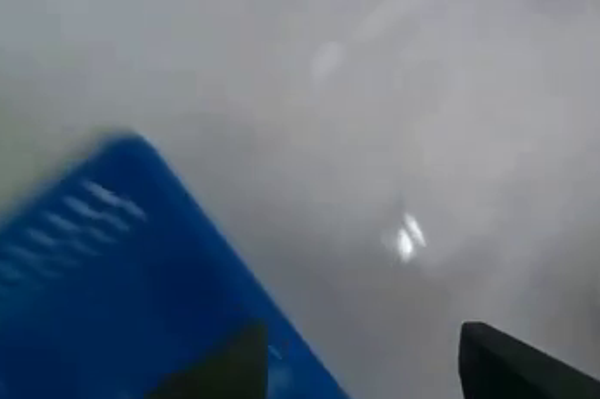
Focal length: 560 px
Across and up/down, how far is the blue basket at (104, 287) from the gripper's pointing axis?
Left 0.086 metres, down 0.027 metres.
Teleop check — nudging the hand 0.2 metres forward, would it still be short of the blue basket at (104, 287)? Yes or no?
No.
